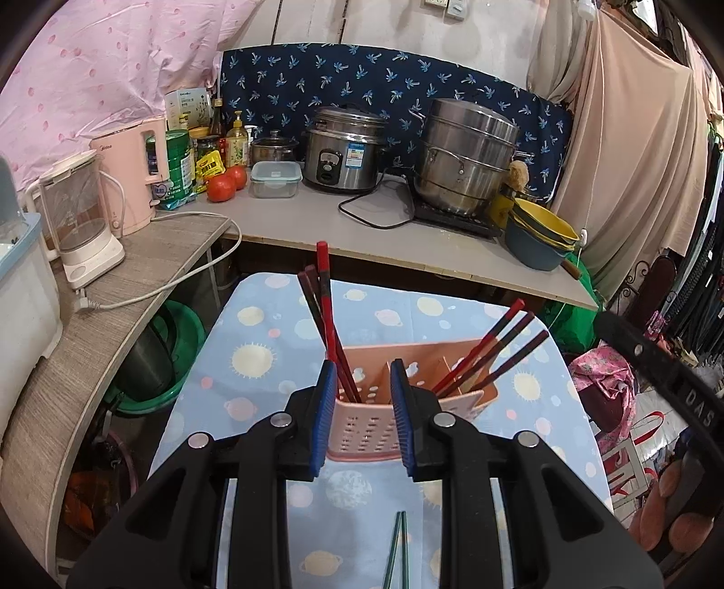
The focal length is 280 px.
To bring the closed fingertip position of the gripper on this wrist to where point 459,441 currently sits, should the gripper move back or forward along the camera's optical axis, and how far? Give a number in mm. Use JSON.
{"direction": "back", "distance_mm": 64}

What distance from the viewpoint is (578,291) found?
0.68 metres

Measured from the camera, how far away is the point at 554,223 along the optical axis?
0.74 m

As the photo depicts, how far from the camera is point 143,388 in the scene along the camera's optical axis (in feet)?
1.46

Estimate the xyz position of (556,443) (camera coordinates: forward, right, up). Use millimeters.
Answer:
(317, 310, -240)

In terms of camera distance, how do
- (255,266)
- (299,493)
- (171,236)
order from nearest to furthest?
(299,493) → (171,236) → (255,266)

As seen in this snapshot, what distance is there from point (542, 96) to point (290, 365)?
1328mm

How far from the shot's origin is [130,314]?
30.5cm

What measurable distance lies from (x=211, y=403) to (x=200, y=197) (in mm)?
634

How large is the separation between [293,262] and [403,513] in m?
0.58

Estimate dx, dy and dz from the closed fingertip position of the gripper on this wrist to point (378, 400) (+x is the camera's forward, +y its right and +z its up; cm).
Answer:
(16.1, 1.8, -8.3)

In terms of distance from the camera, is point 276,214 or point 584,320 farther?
point 584,320

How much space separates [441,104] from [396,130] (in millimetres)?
355

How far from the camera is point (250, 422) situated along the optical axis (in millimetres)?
305

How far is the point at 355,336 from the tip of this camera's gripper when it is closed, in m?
0.32

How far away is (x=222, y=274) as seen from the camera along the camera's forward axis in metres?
0.70

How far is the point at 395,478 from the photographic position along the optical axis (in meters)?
0.28

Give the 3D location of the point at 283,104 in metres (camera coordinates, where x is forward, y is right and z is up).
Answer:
(0.878, -0.310, 0.744)

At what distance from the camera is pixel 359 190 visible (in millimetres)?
826

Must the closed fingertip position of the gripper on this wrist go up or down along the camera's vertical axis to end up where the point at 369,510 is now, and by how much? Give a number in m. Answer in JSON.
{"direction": "down", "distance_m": 0.208}

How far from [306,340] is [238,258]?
42.8 centimetres

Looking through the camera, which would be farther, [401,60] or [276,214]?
[401,60]

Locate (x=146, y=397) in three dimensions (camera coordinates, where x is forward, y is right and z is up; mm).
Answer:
(451, -485, -231)

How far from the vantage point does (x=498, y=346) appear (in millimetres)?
227

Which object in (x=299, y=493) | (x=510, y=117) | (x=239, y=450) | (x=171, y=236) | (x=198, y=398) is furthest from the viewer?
(x=510, y=117)

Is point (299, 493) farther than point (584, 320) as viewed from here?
No

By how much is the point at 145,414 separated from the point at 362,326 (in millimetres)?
488
